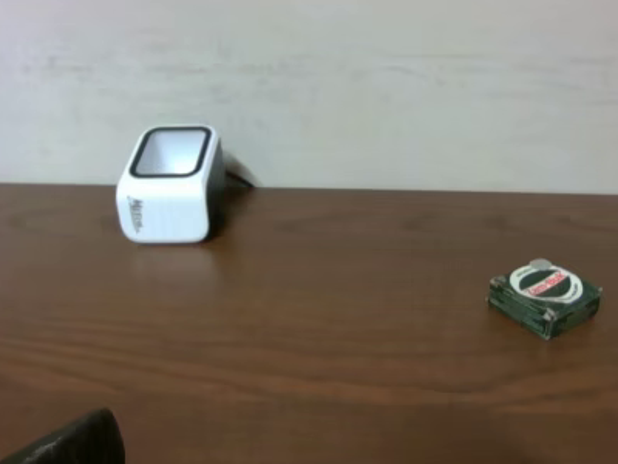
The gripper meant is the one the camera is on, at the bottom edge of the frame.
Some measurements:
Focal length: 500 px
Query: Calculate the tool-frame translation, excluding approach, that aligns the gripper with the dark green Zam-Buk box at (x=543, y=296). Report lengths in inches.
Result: right 5.2in and down 4.3in
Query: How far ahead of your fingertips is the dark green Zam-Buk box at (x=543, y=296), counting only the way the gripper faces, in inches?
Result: 10.6in
